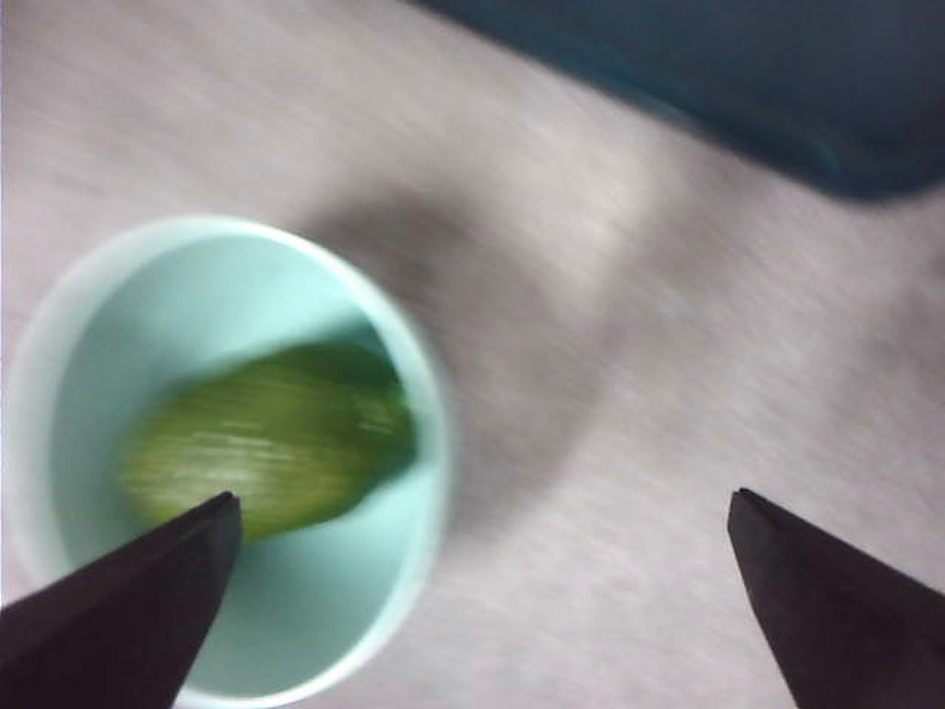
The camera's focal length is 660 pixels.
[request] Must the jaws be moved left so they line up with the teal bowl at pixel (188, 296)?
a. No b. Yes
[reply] b.
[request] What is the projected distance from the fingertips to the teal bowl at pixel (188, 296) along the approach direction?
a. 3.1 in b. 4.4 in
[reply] a.
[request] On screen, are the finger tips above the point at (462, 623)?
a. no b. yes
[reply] b.
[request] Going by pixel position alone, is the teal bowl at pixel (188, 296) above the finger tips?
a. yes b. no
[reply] a.
